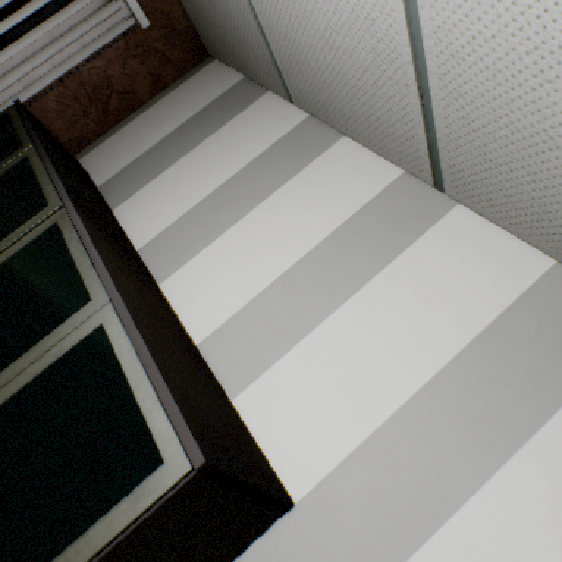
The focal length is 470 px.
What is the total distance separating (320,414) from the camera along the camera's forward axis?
1.52 metres

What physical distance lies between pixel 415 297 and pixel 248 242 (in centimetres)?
75

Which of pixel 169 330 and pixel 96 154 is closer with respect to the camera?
pixel 169 330

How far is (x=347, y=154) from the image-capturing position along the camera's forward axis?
2060 mm

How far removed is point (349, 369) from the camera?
5.12 feet

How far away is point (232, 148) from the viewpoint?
2.37 m

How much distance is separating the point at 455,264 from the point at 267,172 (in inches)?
39.0

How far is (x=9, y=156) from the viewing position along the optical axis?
198 cm

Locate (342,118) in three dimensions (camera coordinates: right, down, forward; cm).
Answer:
(27, -72, 198)

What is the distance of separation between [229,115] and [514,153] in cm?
169

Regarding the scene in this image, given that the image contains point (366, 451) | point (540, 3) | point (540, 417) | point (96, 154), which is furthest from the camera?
point (96, 154)

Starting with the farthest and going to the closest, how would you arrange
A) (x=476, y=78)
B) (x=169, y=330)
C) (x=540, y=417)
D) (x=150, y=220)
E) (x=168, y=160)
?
(x=168, y=160) → (x=150, y=220) → (x=169, y=330) → (x=540, y=417) → (x=476, y=78)

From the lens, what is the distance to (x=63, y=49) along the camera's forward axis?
2.49 m

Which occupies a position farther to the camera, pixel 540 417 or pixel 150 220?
pixel 150 220

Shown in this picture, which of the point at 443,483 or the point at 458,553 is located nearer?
the point at 458,553

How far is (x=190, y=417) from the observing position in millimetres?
1070

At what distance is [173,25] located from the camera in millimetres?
2741

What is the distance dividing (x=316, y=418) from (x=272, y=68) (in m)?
1.65

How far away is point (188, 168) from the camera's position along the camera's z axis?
7.95ft

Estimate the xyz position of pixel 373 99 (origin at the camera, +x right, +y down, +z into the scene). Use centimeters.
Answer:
(34, -67, 166)

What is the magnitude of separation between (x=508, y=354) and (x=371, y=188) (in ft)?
2.72

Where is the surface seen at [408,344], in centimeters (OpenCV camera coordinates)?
(41, 19, 153)

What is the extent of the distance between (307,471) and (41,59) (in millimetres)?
2366
